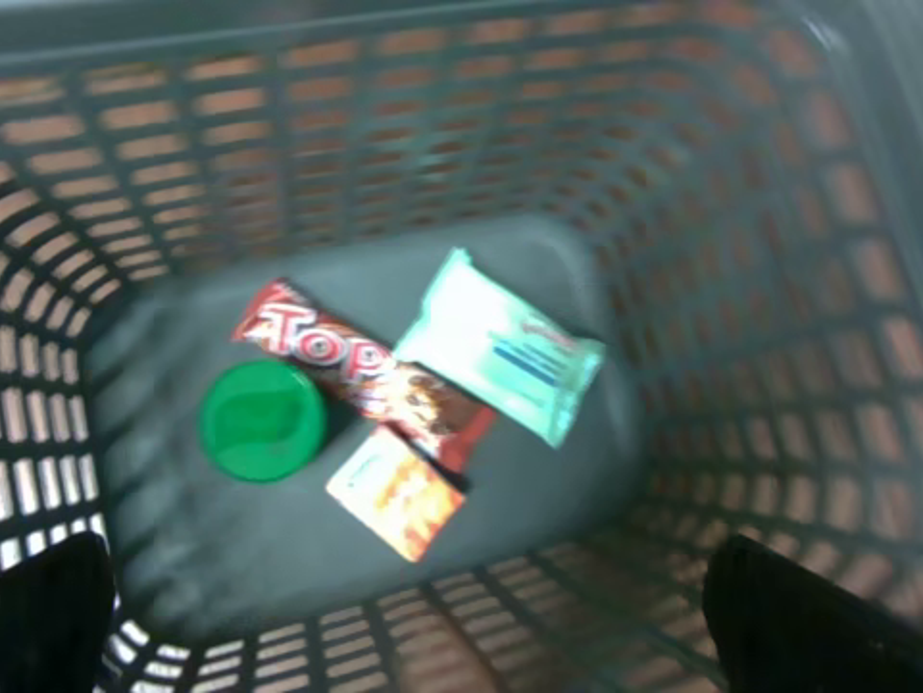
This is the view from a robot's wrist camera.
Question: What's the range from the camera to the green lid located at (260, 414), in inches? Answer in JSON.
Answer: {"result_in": 13.1}

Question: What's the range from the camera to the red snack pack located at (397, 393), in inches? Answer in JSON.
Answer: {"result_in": 16.3}

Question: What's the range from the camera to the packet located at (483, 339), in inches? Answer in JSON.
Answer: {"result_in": 16.7}

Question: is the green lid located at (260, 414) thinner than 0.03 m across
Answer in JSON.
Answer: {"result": false}

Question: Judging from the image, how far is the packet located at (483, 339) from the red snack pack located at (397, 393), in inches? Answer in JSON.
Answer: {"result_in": 2.7}

